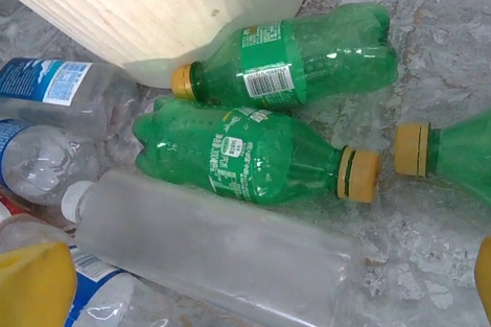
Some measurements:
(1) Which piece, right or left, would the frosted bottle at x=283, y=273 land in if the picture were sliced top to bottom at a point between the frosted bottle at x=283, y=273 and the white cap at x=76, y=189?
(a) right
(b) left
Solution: a
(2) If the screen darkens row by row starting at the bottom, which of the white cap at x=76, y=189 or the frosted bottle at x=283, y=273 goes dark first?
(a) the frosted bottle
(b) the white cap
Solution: a
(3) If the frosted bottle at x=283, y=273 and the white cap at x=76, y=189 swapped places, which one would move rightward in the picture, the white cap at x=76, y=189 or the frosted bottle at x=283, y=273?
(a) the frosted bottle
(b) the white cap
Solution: b
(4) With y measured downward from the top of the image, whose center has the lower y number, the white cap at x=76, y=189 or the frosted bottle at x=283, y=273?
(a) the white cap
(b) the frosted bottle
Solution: a
